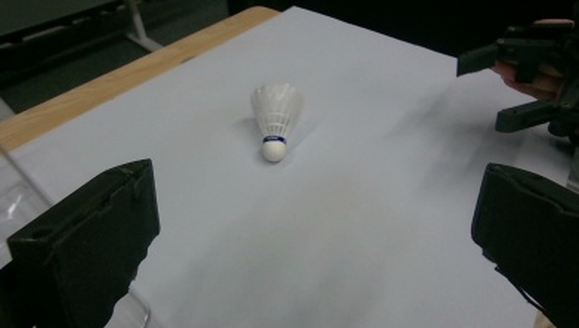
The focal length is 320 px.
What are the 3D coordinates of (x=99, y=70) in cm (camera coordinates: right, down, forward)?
(-99.5, -49.2, 163.9)

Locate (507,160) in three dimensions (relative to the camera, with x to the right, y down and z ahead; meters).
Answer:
(0.248, -0.004, 0.366)

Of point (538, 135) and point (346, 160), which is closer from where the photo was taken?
point (346, 160)

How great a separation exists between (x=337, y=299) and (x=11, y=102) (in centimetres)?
181.8

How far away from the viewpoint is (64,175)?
12.75 inches

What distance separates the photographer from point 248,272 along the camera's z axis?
266 mm

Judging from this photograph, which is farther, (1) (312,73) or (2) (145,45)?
(2) (145,45)

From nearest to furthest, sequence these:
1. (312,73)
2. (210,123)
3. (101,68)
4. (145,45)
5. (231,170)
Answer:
(231,170)
(210,123)
(312,73)
(101,68)
(145,45)

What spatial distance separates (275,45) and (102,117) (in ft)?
0.932

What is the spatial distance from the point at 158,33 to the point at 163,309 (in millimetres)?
1996

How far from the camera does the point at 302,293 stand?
25.6 cm

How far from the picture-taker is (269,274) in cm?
26.6

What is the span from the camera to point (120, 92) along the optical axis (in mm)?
449

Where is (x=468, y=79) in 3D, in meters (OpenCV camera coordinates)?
(0.266, -0.126, 0.475)

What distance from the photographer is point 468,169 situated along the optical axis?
0.355 meters

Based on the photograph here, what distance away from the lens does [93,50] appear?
1.762 meters

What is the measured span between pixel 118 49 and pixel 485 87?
191.1 centimetres

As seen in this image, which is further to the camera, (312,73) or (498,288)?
(312,73)

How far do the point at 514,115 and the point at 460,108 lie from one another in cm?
16.7

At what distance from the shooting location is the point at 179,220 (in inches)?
11.63

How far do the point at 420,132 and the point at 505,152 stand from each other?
3.82 inches

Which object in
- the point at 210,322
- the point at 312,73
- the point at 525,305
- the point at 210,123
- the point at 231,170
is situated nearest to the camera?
the point at 210,322

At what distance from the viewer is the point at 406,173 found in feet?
1.139
